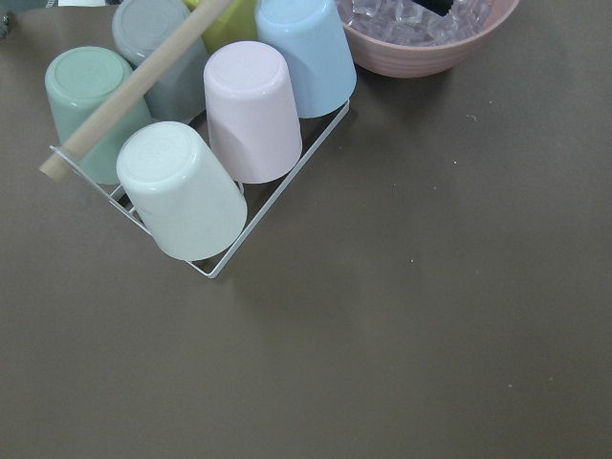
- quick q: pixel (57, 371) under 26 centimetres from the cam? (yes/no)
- no
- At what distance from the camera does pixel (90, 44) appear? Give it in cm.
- Pixel (90, 44) sits about 50.0 centimetres away.
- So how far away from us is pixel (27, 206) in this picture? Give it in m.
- About 0.445 metres from the camera.
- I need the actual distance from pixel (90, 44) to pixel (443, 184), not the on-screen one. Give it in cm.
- Approximately 41.7 centimetres.
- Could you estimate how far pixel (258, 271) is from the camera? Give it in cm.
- That's 41.7 centimetres.
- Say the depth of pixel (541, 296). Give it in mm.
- That's 400 millimetres.
